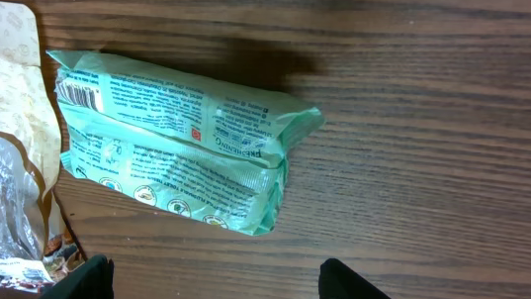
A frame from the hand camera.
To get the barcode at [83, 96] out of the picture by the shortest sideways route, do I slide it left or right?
left
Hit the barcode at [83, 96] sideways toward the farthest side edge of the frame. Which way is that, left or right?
right
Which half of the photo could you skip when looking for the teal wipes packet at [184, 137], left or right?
right
